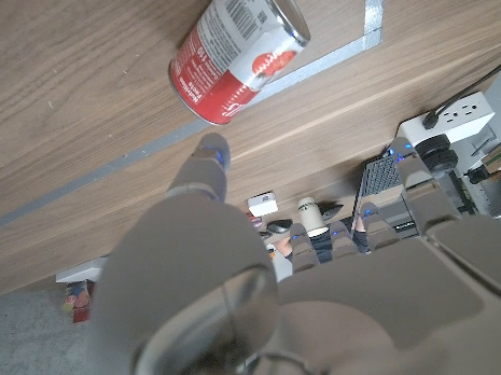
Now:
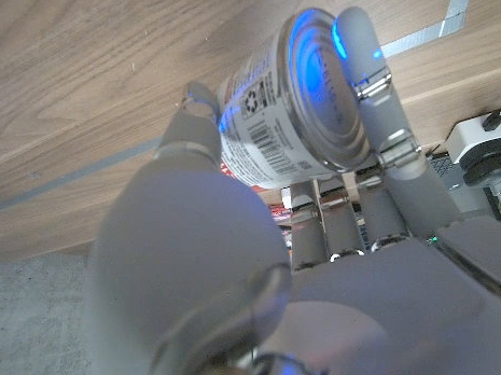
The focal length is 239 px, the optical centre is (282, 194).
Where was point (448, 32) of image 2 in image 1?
[371, 46]
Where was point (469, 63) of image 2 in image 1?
[398, 70]
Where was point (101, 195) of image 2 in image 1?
[49, 231]
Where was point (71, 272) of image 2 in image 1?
[35, 309]
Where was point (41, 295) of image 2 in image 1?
[1, 340]
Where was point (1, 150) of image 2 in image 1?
out of view
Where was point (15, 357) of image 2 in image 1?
out of view
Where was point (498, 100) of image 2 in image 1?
[433, 100]
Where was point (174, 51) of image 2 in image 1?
[92, 86]
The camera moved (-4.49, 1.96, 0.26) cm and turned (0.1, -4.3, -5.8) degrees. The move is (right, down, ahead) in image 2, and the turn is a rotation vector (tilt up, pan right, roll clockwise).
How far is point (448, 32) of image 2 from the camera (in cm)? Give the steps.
In image 1: (371, 46)
Lens distortion: small, but non-square pixels can throw off triangulation
Estimated depth ≈ 25.9 cm
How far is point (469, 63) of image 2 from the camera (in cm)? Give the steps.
In image 1: (398, 70)
Lens distortion: small, but non-square pixels can throw off triangulation
Estimated depth ≈ 30.1 cm
